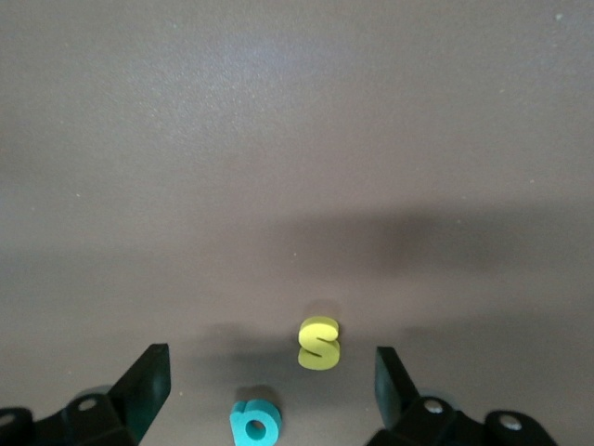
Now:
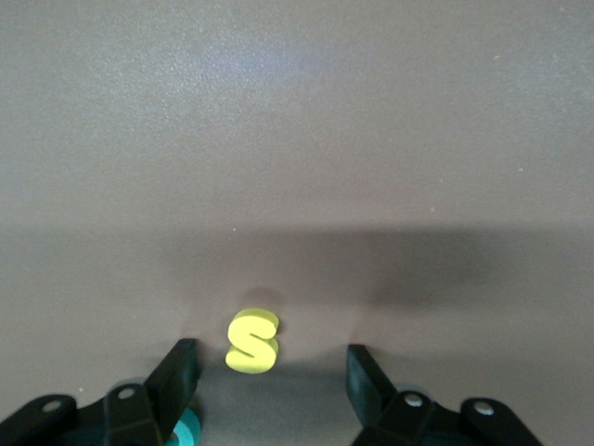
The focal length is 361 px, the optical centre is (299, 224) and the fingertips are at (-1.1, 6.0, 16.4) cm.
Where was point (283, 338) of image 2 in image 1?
[343, 339]
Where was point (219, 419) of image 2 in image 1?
[295, 409]
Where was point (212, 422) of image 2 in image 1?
[289, 412]
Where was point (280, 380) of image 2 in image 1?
[344, 373]
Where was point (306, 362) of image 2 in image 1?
[364, 357]
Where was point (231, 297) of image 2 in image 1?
[297, 309]
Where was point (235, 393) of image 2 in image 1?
[307, 387]
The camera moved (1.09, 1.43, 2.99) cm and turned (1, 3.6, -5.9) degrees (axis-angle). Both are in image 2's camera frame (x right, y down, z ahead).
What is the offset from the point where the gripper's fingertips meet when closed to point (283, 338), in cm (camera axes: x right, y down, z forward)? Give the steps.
Same point in image 1: (343, 339)
Lens distortion: small
Without the rotation = (343, 339) rotated by (-1, -3.6, 5.9) degrees = (308, 348)
Disparity in x = 308 - 283 = 25 px
Pixels from centre = 308 - 299 = 9 px
Depth = (focal length · move right - pixels from centre · move ahead) / disparity = (361 · 1.09 - 9 · 2.99) / 25 = (393.49 - 26.91) / 25 = 366.58 / 25 = 14.7 cm
Right of the camera = (x - centre x) · depth / focal length = (283 - 299) · 14.7 / 361 = -0.7 cm
Down from the camera = (y - centre y) · depth / focal length = (338 - 224) · 14.7 / 361 = 4.6 cm
From the fingertips = (right, down, depth) - fingertips = (-0.7, 4.6, 14.7) - (-1.1, 6.0, 16.4) = (0.4, -1.4, -1.7) cm
Between the fingers? maybe
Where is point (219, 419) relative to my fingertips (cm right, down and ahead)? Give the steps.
Same point in image 1: (295, 409)
Lens distortion: small
Without the rotation = (295, 409) rotated by (-1, -3.6, 5.9) degrees = (253, 415)
Disparity in x = 253 - 219 = 34 px
Pixels from centre = 253 - 299 = -46 px
Depth = (focal length · move right - pixels from centre · move ahead) / disparity = (361 · 1.09 - (-46) · 2.99) / 34 = (393.49 - (-137.54)) / 34 = 531.03 / 34 = 15.6 cm
Right of the camera = (x - centre x) · depth / focal length = (219 - 299) · 15.6 / 361 = -3.5 cm
Down from the camera = (y - centre y) · depth / focal length = (419 - 224) · 15.6 / 361 = 8.4 cm
From the fingertips = (right, down, depth) - fingertips = (-3.5, 8.4, 15.6) - (-1.1, 6.0, 16.4) = (-2.4, 2.4, -0.8) cm
Between the fingers? no
